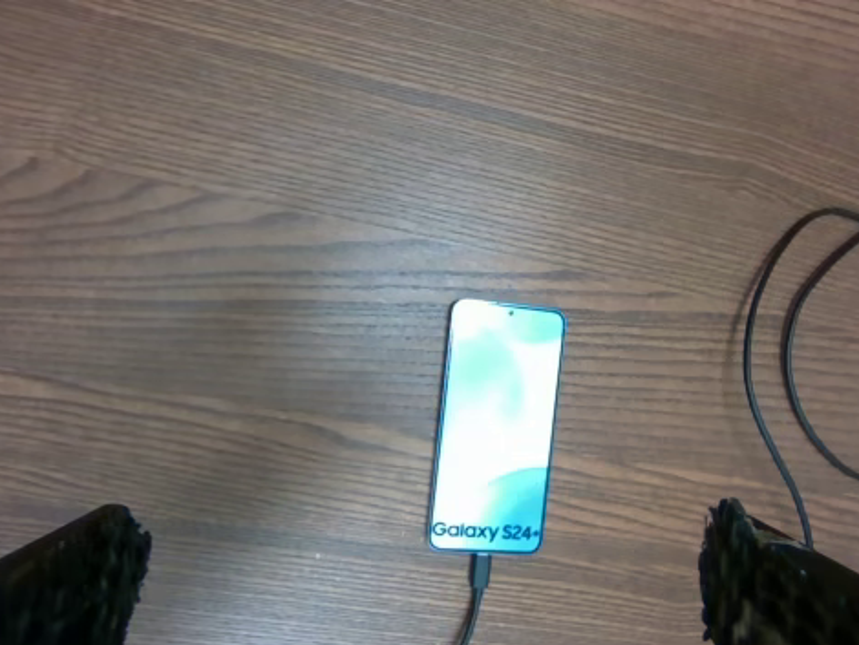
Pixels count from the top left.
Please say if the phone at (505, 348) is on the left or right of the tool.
right
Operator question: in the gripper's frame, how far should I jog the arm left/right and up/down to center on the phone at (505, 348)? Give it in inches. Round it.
2 right, 4 down
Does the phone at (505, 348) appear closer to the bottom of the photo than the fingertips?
no
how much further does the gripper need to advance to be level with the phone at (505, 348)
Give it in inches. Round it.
10
